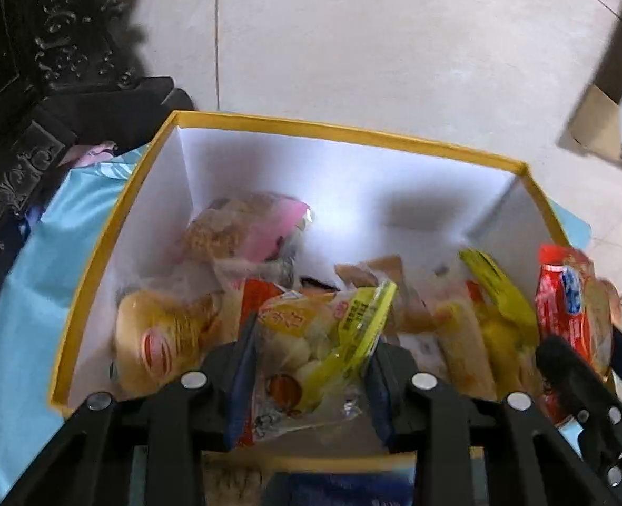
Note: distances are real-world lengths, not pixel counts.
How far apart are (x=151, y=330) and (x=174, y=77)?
31.6 centimetres

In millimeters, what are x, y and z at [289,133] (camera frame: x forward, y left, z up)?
(243, 17, 94)

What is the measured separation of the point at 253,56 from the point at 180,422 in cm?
35.8

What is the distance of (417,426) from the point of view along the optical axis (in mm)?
66

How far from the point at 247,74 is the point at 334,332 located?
33.8 cm

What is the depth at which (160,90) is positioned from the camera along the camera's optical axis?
0.886ft

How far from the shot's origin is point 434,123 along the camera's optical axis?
0.363m

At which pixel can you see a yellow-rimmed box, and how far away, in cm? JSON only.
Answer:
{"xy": [113, 240], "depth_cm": 16.1}

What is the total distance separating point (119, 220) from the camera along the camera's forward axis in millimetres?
168

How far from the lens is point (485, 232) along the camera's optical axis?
1.061 ft

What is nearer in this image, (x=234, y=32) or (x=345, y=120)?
(x=234, y=32)

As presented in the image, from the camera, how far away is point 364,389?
93mm

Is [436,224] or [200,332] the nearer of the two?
[200,332]

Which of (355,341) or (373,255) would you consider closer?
(355,341)

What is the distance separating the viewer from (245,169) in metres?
0.277

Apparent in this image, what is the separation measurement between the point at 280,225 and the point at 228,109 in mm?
211

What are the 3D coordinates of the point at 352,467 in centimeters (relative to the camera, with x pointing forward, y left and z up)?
(10.6, -1.6, -8.4)

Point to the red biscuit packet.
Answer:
(565,308)

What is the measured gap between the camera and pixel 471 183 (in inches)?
10.76
